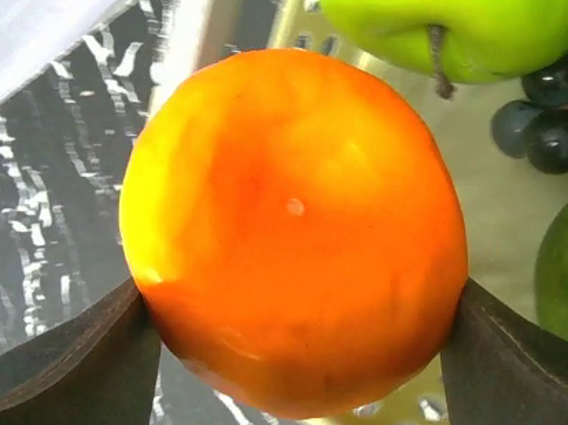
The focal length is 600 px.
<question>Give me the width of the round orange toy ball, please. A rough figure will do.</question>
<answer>3 inches</answer>
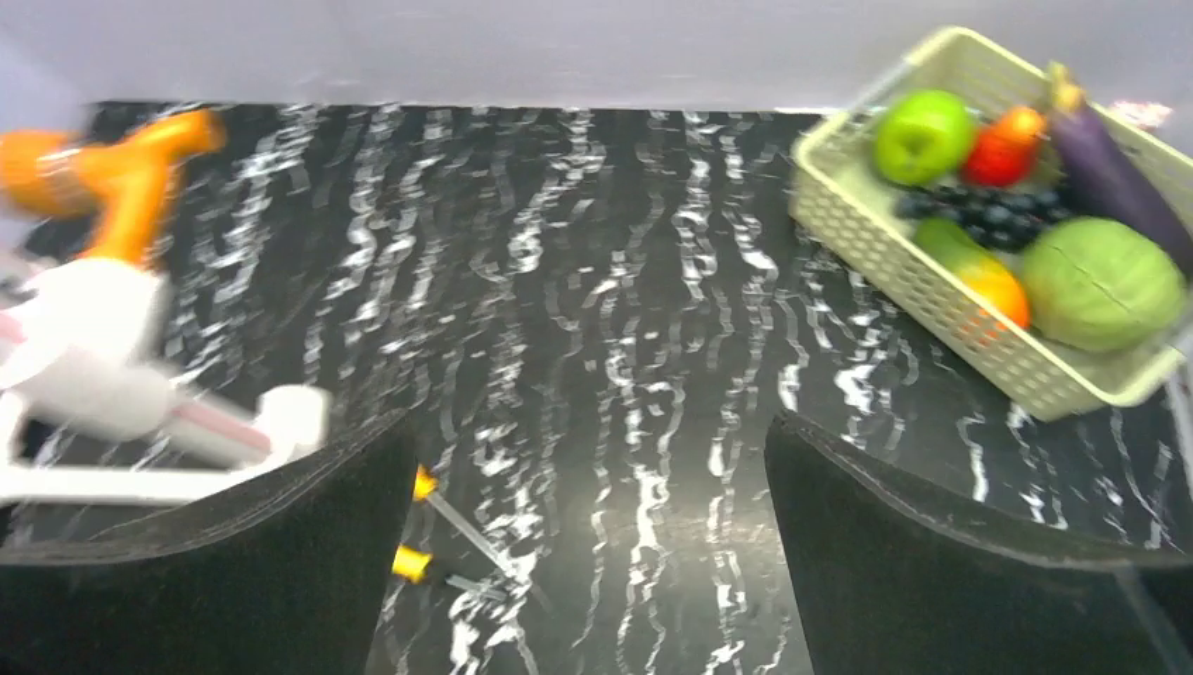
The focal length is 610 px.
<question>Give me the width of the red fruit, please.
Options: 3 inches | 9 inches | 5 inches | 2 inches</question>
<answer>2 inches</answer>
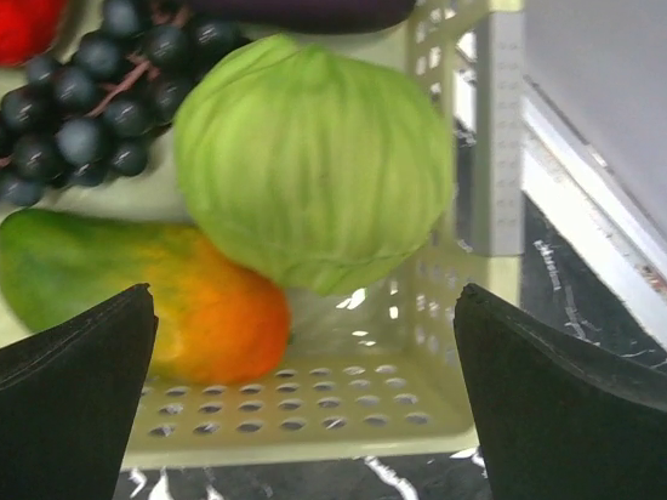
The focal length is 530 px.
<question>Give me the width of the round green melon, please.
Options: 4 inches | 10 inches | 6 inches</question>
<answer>4 inches</answer>
